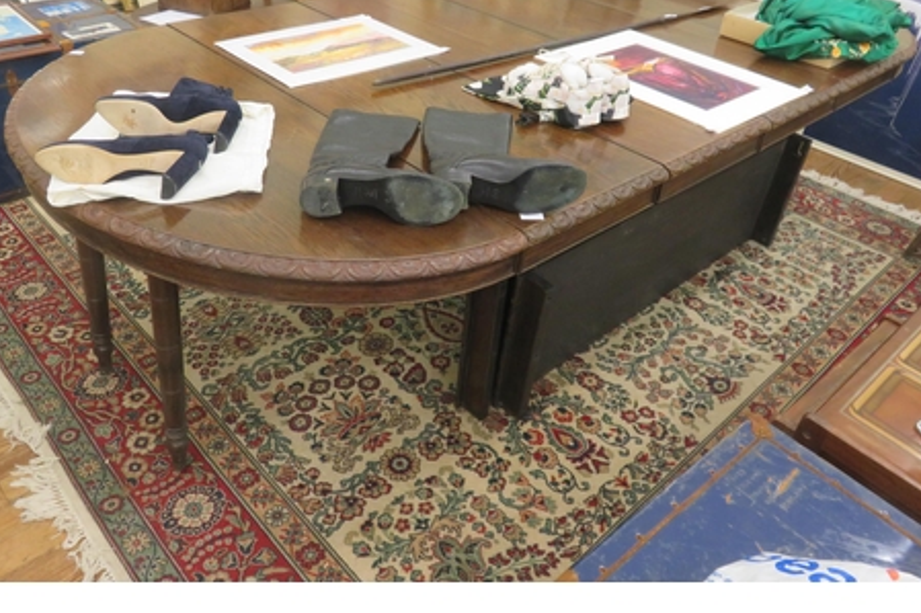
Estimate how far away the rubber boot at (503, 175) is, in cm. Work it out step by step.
Edges: (427, 108), (559, 208)
True span parallel to the image plane ~ 25.7 cm
Span in the image = sqrt((559 - 427)**2 + (208 - 108)**2) = 166 px
Focal length ~ 750 px
Distance from the camera = focal length * true span / span in the image = 750 * 25.7 / 166 = 116.1 cm
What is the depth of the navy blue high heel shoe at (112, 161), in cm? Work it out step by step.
Edges: (35, 158), (207, 156)
True span parallel to the image plane ~ 26.3 cm
Span in the image = sqrt((207 - 35)**2 + (158 - 156)**2) = 172 px
Distance from the camera = focal length * true span / span in the image = 750 * 26.3 / 172 = 114.7 cm
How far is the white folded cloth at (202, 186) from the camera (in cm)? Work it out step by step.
Edges: (51, 178), (267, 160)
True span parallel to the image plane ~ 34.6 cm
Span in the image = sqrt((267 - 51)**2 + (178 - 160)**2) = 217 px
Distance from the camera = focal length * true span / span in the image = 750 * 34.6 / 217 = 119.6 cm
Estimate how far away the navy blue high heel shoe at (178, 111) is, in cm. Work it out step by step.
Edges: (98, 100), (238, 127)
True span parallel to the image plane ~ 24.2 cm
Span in the image = sqrt((238 - 98)**2 + (127 - 100)**2) = 143 px
Distance from the camera = focal length * true span / span in the image = 750 * 24.2 / 143 = 126.9 cm
